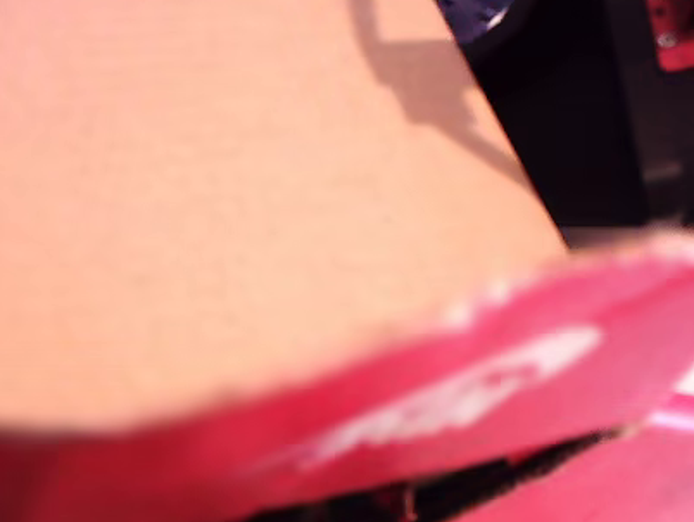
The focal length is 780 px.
Q: Compare the depth of the point at [475, 57] and the point at [662, 189]. Which is farther?
A: The point at [475, 57].
Q: does the point at [511, 118] sit further than 40 centimeters away from the lens
Yes or no?
A: No.
Q: Give me the depth of the point at [346, 182]. Measure in centimetres.
A: ~9 centimeters.
